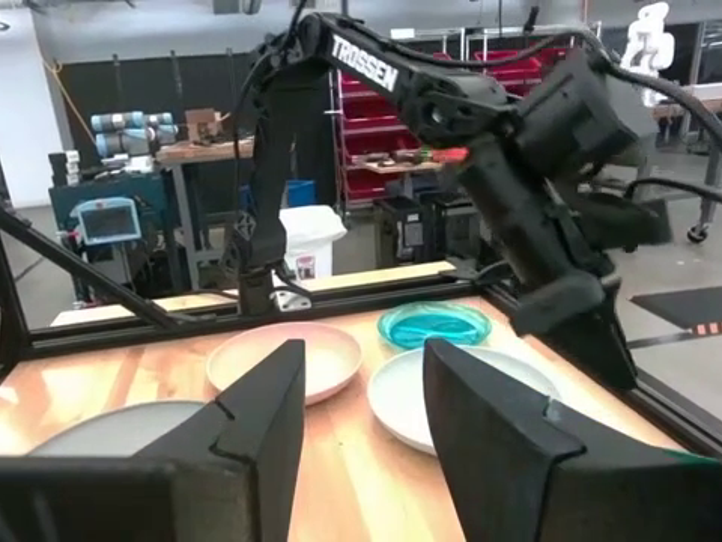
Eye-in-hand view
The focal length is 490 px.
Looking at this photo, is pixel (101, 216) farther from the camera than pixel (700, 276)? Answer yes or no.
No

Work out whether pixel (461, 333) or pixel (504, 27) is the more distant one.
Pixel (504, 27)

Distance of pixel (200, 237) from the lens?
~9.4ft

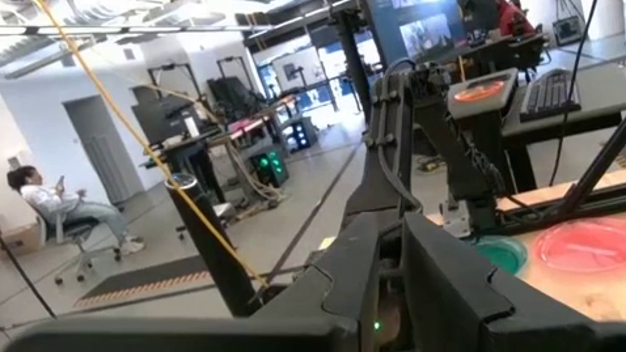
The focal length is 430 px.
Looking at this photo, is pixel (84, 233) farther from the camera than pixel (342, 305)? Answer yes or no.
Yes

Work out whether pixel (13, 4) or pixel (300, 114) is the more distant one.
Pixel (300, 114)

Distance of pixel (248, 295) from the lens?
~6.1ft

